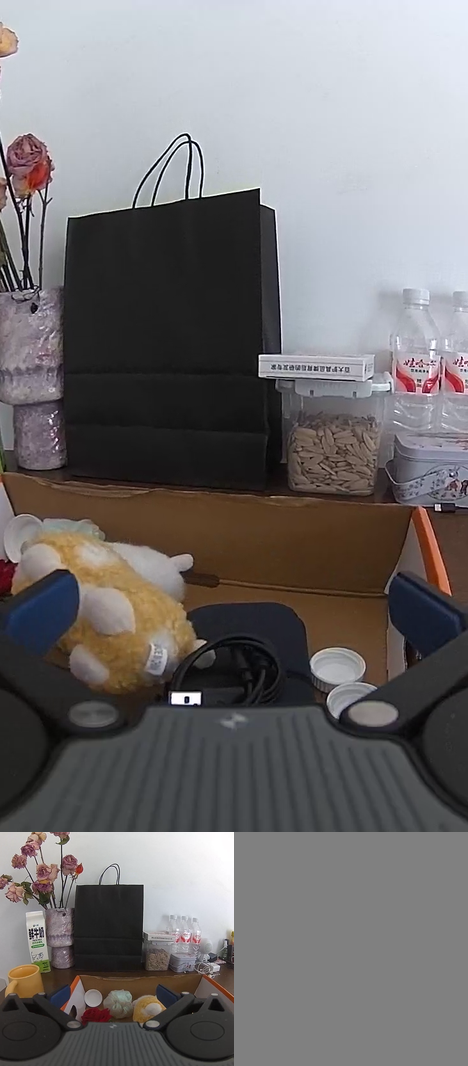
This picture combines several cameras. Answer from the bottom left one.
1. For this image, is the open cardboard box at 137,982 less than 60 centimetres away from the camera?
yes
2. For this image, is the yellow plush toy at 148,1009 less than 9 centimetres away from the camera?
no
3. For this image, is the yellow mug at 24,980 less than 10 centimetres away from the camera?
no
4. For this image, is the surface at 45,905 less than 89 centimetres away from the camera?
yes
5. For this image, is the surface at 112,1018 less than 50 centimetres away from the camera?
yes
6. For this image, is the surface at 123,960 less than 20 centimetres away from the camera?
no
